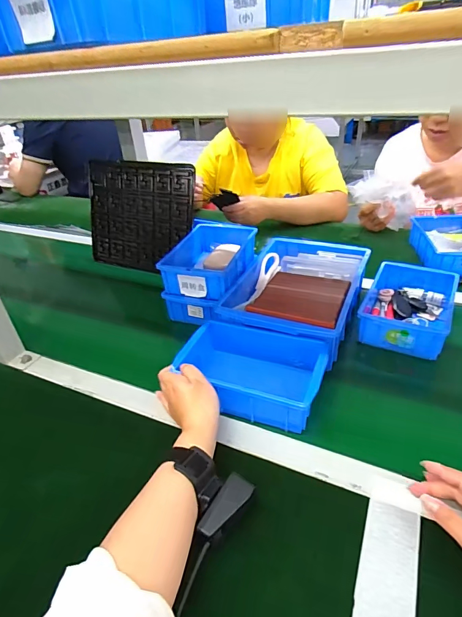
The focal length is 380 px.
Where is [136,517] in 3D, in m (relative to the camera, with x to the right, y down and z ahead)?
(-0.088, 0.195, 0.354)

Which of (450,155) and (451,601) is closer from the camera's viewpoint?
(451,601)

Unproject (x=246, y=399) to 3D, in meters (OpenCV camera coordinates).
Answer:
(0.021, 0.122, 0.511)

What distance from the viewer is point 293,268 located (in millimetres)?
720

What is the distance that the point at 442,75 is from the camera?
0.957 meters

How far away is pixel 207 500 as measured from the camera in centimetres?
39.7

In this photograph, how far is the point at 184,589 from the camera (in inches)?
13.45

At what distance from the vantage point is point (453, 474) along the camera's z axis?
1.269 ft

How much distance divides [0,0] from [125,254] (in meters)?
0.582

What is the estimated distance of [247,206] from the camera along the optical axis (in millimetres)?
999

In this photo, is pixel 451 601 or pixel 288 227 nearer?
pixel 451 601

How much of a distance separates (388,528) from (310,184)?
97.0 centimetres

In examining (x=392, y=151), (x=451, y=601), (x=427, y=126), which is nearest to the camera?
(x=451, y=601)

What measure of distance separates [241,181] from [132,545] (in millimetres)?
1120

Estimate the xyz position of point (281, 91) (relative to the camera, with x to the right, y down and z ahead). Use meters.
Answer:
(0.162, -0.696, 1.221)

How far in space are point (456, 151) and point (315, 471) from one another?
0.958m

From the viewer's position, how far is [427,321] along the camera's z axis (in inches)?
26.37

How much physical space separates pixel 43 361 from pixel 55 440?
196mm

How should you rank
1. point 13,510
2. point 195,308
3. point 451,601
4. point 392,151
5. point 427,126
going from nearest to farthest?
1. point 451,601
2. point 13,510
3. point 195,308
4. point 427,126
5. point 392,151

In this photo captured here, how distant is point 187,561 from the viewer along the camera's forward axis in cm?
35.7

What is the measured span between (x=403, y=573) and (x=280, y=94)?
128.9cm

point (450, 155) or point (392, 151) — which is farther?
point (392, 151)

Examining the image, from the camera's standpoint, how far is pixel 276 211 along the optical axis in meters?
1.041
